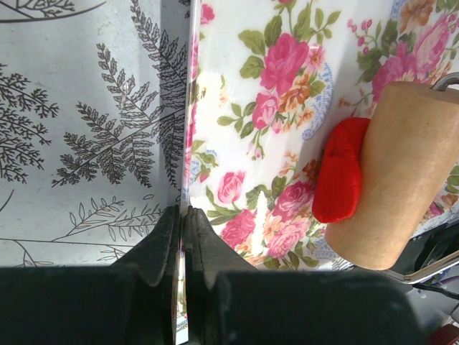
Operator: How long does the wooden roller measure from end to end?
[A] 0.094m
[B] 0.187m
[C] 0.372m
Robot: A
